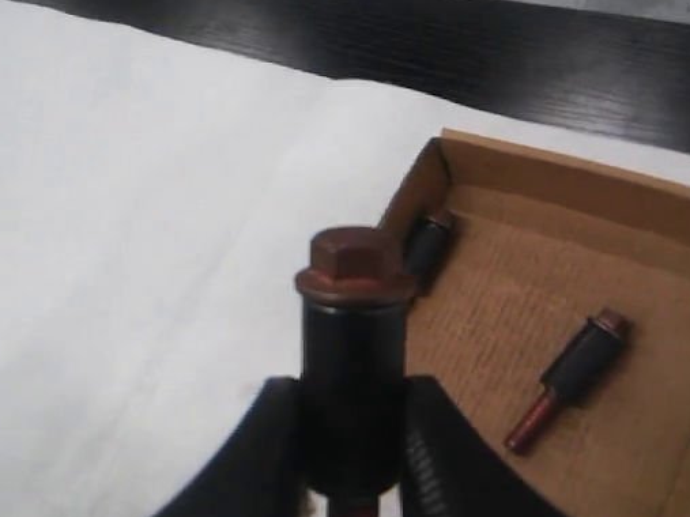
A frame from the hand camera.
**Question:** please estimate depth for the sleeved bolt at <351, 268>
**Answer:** 11 cm.

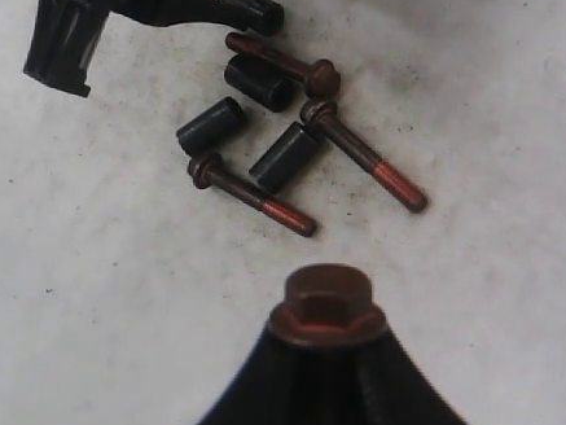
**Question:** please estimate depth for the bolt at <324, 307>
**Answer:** 10 cm.

